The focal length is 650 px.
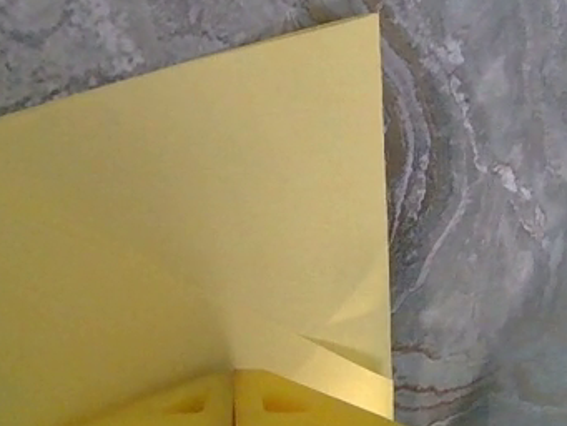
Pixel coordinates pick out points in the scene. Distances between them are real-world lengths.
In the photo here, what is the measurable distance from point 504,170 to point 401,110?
35mm

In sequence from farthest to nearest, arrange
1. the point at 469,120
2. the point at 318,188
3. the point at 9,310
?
the point at 469,120 → the point at 318,188 → the point at 9,310

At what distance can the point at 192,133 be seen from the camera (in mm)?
78

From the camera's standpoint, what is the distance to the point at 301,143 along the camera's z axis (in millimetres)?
91

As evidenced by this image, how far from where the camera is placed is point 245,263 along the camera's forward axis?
0.294 feet

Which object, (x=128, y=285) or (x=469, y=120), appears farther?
(x=469, y=120)

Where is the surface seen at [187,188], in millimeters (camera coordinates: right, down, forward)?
(-12, -3, 80)

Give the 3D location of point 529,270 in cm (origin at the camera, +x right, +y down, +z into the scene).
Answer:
(5.3, 1.2, 14.7)

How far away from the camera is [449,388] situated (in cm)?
13.8

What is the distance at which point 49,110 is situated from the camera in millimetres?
66

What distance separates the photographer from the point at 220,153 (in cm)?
8.2

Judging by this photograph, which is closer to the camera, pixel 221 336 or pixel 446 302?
pixel 221 336

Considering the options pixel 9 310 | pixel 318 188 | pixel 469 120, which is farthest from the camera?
pixel 469 120

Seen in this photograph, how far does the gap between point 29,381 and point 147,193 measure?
1.02 inches

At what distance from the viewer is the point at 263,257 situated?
0.091m

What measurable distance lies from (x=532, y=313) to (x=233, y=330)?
3.49 inches

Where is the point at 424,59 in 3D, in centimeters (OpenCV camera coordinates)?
(2.2, -2.5, 10.5)

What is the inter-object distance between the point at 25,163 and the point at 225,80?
0.026 metres

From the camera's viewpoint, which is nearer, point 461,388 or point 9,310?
point 9,310

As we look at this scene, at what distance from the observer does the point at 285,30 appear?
0.085 metres

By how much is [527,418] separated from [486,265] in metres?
0.054

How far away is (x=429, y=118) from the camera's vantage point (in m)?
0.110

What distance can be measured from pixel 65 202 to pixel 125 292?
0.015m
